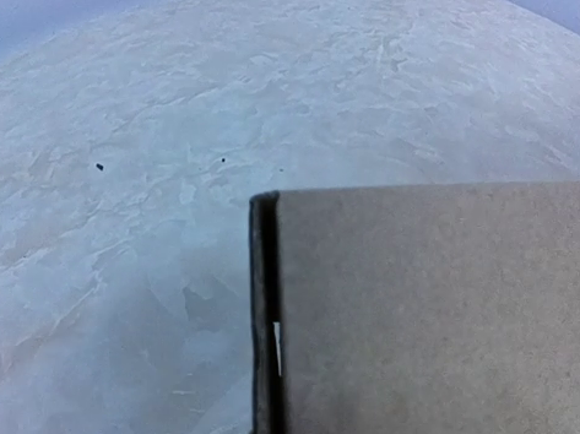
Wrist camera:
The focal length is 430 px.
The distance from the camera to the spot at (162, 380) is 136 mm.
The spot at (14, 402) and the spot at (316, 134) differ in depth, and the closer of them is the spot at (14, 402).
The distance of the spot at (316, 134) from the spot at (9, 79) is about 261 mm.
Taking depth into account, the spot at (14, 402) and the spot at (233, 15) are 352 mm apart.
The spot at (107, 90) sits 270 mm from the camera.
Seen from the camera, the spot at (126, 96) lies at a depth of 264 mm.
